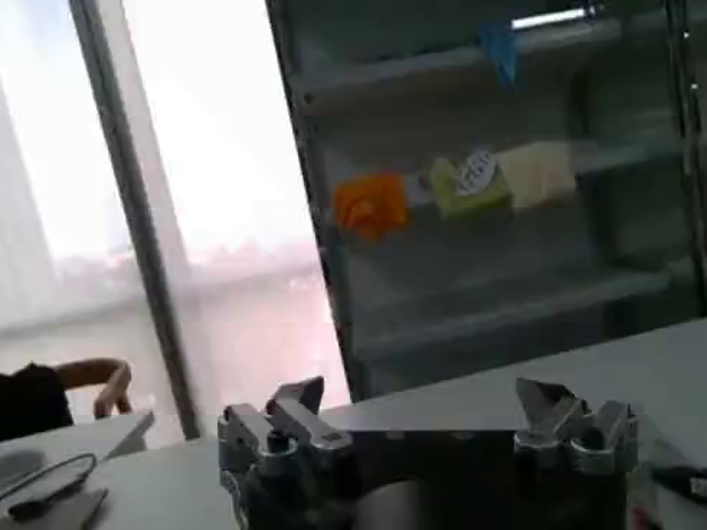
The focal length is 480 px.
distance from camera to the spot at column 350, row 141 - 1.60 metres
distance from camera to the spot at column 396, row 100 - 1.46 metres
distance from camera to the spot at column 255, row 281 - 1.83 metres
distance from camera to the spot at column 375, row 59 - 1.59 metres
